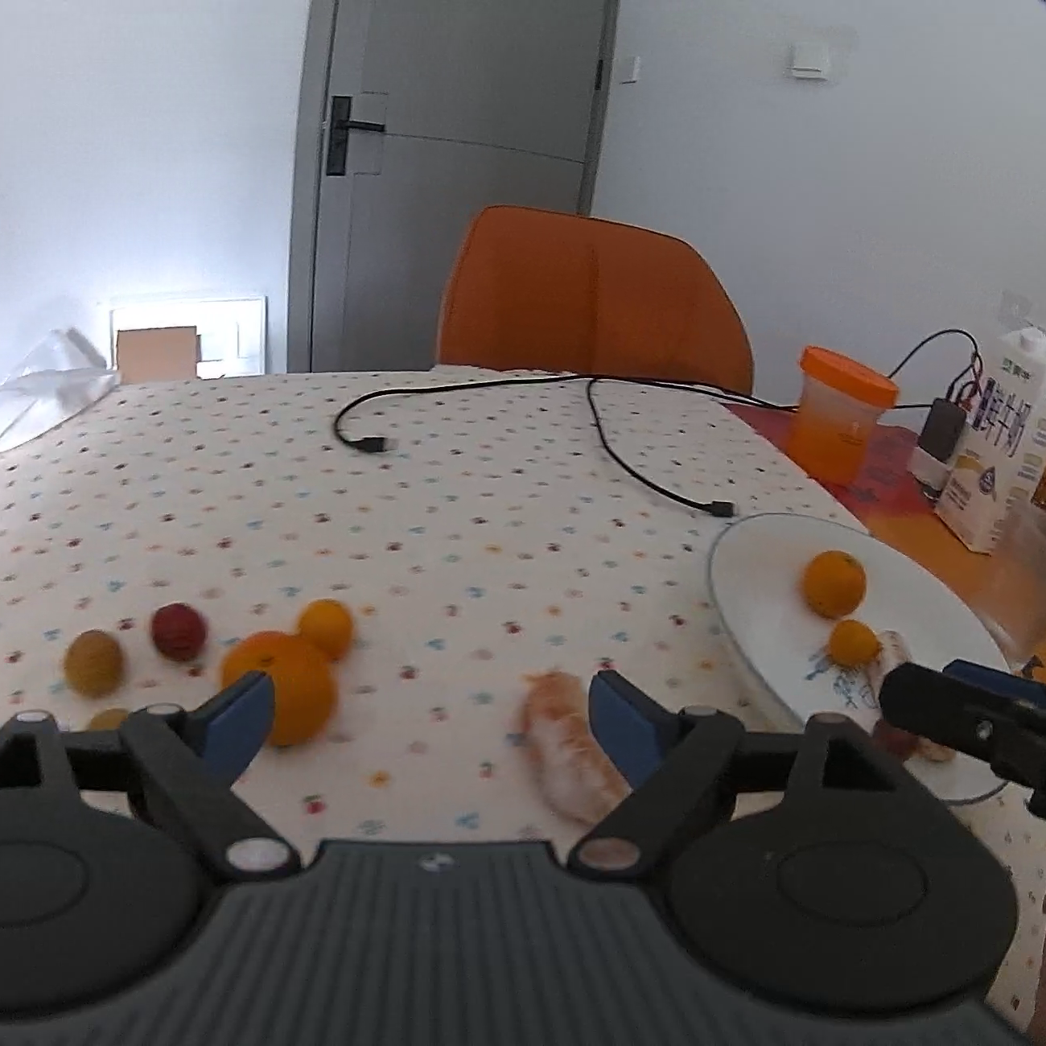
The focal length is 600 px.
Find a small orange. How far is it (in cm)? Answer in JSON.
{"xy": [305, 695], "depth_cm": 19.5}
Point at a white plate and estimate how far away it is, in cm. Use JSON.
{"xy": [761, 557], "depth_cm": 29.4}
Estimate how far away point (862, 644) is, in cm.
24.2
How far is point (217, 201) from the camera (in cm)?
136.2
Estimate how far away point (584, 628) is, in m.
0.276
